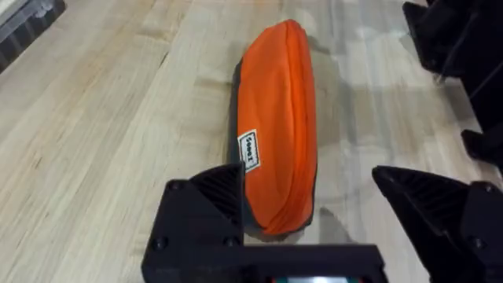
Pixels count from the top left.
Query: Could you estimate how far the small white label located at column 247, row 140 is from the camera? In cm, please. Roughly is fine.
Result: About 25 cm
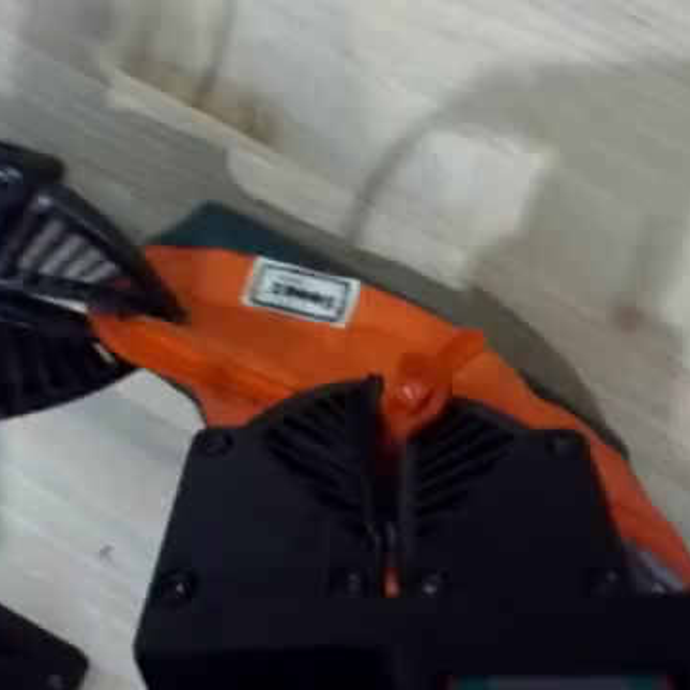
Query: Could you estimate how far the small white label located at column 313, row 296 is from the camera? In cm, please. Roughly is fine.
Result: About 23 cm
